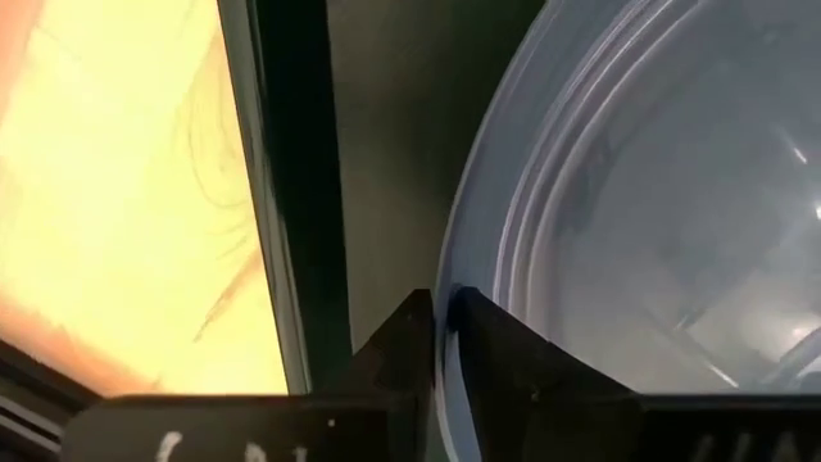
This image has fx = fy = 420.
Measure how far the tray seen at (x=667, y=205) is from the gripper's fingertips. (in mm) No need to be exact.
Answer: 79 millimetres
